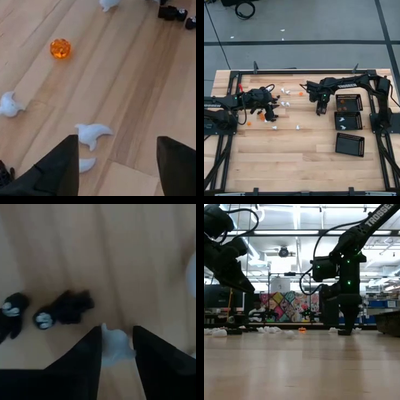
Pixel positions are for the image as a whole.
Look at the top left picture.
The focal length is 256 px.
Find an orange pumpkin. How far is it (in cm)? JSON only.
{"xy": [60, 48], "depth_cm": 27.8}
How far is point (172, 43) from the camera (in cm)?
29.5
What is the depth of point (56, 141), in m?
0.23
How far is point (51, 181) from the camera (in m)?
0.07
